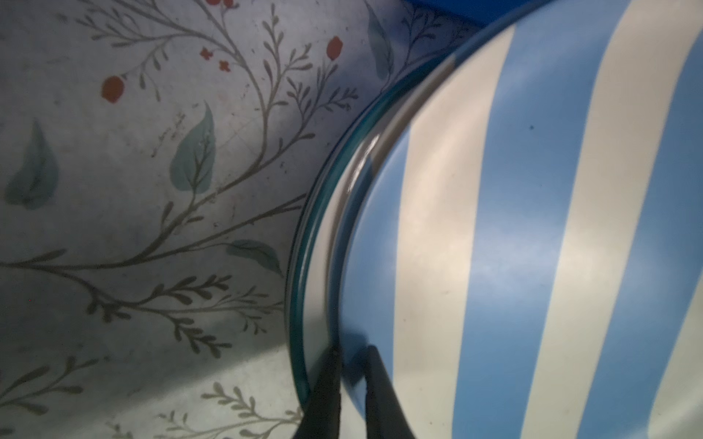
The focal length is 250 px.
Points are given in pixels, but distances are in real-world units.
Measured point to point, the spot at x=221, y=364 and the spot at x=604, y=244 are 16.7 cm apart.
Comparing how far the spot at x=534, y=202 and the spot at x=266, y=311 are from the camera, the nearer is the spot at x=534, y=202.
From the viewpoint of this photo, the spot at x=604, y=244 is 9.8 cm away.
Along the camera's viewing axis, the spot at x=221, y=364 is 11.0 cm out.
